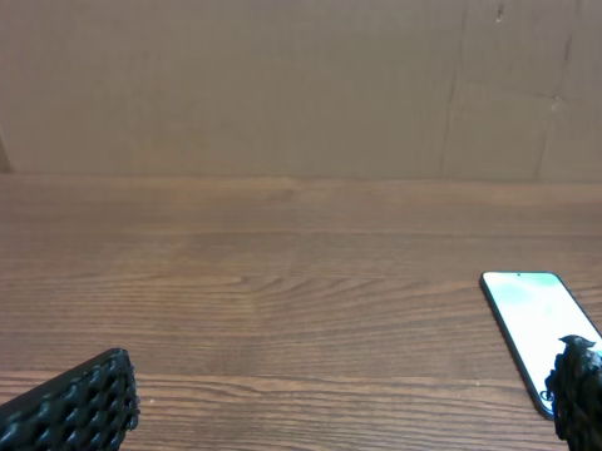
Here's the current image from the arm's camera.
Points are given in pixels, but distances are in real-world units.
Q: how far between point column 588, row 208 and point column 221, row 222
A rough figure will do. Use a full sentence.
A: Point column 221, row 222 lies at a distance from point column 588, row 208 of about 48 centimeters.
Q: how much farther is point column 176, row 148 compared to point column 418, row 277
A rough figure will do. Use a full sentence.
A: The depth of point column 176, row 148 exceeds that of point column 418, row 277 by 23 centimeters.
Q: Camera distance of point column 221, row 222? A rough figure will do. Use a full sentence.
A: The z-distance from the camera to point column 221, row 222 is 51 centimeters.
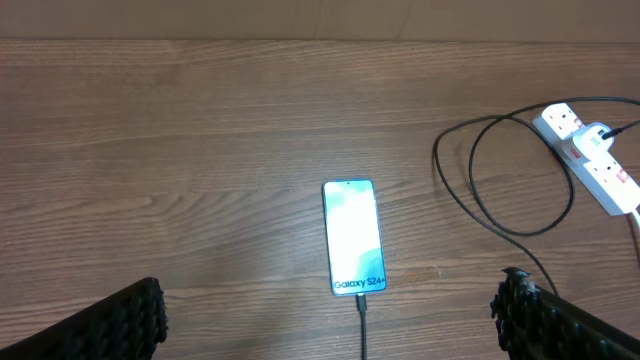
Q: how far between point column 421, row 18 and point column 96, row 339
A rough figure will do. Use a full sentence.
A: Point column 96, row 339 lies at a distance from point column 421, row 18 of about 59 centimeters.
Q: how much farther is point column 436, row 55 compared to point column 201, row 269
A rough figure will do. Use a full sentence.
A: The depth of point column 436, row 55 exceeds that of point column 201, row 269 by 15 centimeters.
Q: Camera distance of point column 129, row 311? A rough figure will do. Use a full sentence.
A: The z-distance from the camera to point column 129, row 311 is 8 centimeters.
